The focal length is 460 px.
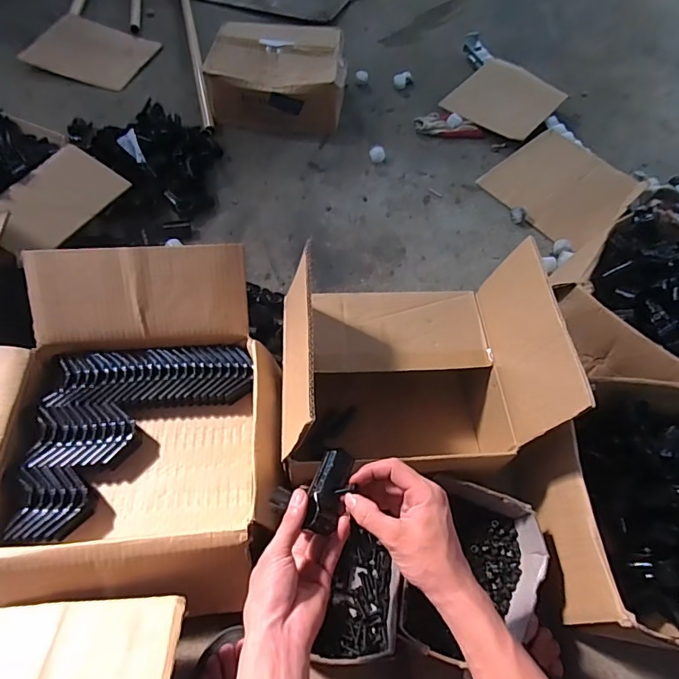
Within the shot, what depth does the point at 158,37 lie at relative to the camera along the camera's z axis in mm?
1364

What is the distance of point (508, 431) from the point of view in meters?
0.642

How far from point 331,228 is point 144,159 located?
0.443 meters

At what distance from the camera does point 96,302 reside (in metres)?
0.665

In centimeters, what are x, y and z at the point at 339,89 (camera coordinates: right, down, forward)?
(0.1, -61.0, 112.1)

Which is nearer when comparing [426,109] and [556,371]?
[556,371]

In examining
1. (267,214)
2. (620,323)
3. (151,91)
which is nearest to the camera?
(620,323)

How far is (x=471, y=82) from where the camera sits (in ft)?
4.026

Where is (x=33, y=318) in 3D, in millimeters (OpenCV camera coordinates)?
(-439, -30, 660)

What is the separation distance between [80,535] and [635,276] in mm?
941

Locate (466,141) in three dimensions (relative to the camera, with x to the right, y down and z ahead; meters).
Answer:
(0.329, -0.515, 1.195)

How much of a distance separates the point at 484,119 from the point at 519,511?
1003mm

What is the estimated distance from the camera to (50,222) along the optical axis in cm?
81.8

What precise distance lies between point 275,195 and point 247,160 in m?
0.134

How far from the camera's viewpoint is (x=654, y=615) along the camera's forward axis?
615 mm

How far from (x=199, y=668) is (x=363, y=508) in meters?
0.334

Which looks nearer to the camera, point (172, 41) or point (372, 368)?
point (372, 368)

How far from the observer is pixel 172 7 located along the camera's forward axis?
4.795ft

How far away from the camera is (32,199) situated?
815 mm

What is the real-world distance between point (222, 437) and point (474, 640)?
0.416 m

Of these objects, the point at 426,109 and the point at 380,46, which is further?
the point at 380,46

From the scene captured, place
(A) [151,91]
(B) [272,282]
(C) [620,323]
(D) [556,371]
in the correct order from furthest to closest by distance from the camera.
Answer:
1. (A) [151,91]
2. (B) [272,282]
3. (C) [620,323]
4. (D) [556,371]

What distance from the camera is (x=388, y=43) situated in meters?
1.437
